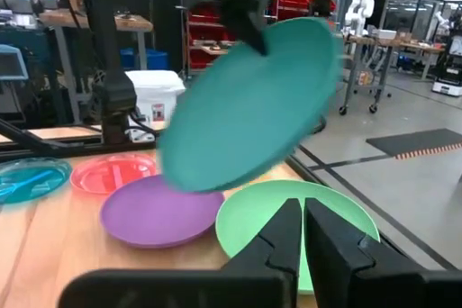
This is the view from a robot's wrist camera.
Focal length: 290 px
The gripper is lined up with the light green plate seen at (257, 215) once it moves 34 millimeters to the left and 203 millimeters down.
In the gripper's forward direction, the gap from the tips to the light green plate seen at (257, 215) measures 323 millimeters.
